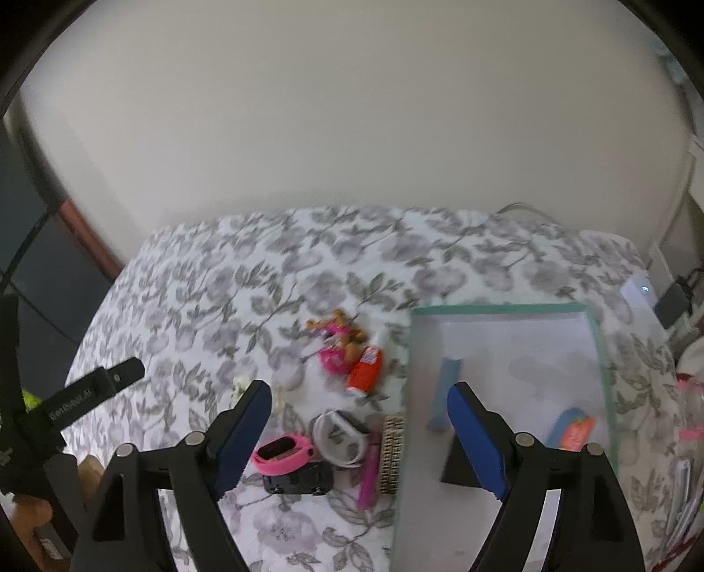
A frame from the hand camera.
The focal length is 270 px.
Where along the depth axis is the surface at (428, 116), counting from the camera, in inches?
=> approximately 12.9 in
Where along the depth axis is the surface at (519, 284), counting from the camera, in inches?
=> approximately 12.2 in
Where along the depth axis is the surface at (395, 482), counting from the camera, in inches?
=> approximately 8.2 in
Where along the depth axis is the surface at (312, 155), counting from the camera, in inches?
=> approximately 17.0 in
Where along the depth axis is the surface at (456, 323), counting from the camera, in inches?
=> approximately 11.7 in
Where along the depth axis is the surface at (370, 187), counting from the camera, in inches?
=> approximately 18.2 in
